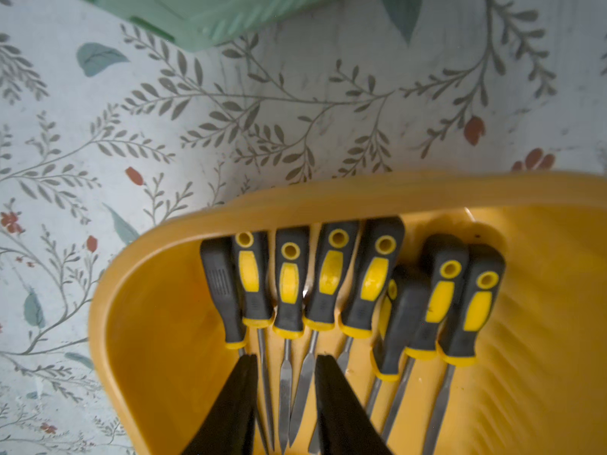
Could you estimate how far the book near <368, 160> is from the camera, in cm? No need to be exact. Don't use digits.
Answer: No book in view.
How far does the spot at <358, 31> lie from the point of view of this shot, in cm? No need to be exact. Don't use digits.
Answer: Ten centimetres.
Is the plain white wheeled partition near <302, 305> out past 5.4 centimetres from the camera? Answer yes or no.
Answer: Not visible.
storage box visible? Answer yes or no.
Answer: Yes.
